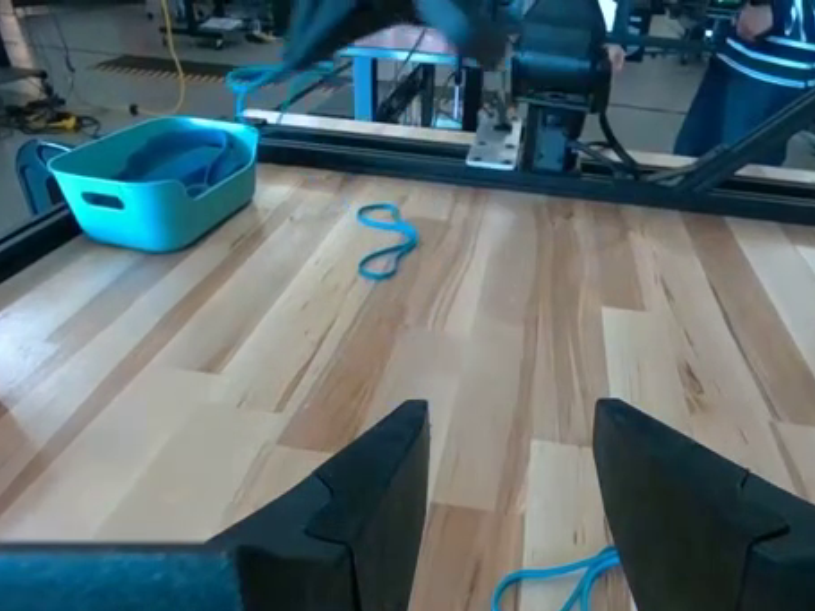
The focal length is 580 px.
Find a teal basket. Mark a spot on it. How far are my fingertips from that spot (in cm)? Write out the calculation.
Where the fingertips would meet: pixel (519, 429), depth: about 11.0 cm
Teal basket: pixel (145, 215), depth: about 40.9 cm
Ahead = object depth - fingertip depth = 40.9 - 11.0 = 29.9 cm
Right of the fingertips: about -23.7 cm
Down from the fingertips: about -9.8 cm
Distance = sqrt(ahead^2 + right^2 + down^2) = sqrt(29.9^2 + (-23.7)^2 + (-9.8)^2) = 39.4 cm
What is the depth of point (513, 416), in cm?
31.6
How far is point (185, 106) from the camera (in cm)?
349.9
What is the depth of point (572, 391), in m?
0.34
